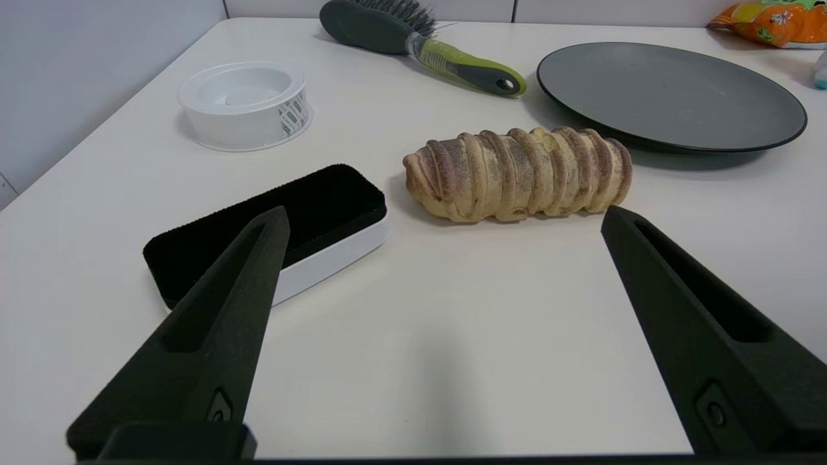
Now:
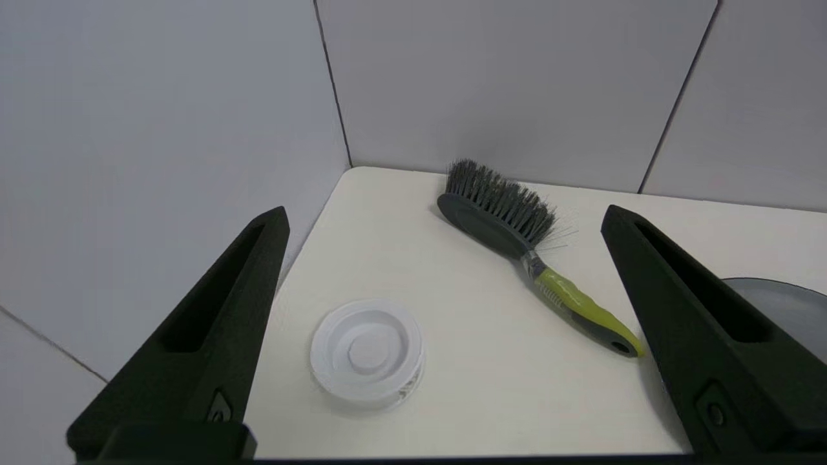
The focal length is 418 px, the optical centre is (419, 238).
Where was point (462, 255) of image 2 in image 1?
[348, 58]
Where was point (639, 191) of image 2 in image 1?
[512, 21]
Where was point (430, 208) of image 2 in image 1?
[316, 36]
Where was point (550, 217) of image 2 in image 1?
[432, 18]
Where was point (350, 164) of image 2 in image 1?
[227, 15]
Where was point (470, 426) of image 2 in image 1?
[361, 147]
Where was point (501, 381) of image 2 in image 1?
[392, 120]
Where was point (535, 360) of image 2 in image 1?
[426, 107]
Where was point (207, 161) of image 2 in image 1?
out of view
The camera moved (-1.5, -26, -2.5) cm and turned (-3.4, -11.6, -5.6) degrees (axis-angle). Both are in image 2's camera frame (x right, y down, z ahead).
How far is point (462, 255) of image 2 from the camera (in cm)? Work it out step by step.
Same point in image 1: (348, 58)
Lens distortion: small
Without the rotation = (348, 58) rotated by (3.4, 11.6, 5.6) degrees = (452, 28)
Disparity in y = 28 - 255 = -227 px
Pixels from centre = 28 - 238 = -210 px
Depth = (focal length * move down - pixels from centre * move ahead) / disparity = (418 * (-26) - (-210) * (-2.5)) / (-227) = (-10868 - 525) / (-227) = -11393 / (-227) = 50.2 cm
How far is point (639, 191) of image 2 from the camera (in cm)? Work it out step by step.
Same point in image 1: (512, 21)
Lens distortion: small
Without the rotation = (512, 21) rotated by (3.4, 11.6, 5.6) degrees = (637, -14)
Disparity in y = -14 - 191 = -205 px
Pixels from centre = -14 - 238 = -252 px
Depth = (focal length * move down - pixels from centre * move ahead) / disparity = (418 * (-26) - (-252) * (-2.5)) / (-205) = (-10868 - 630) / (-205) = -11498 / (-205) = 56.1 cm
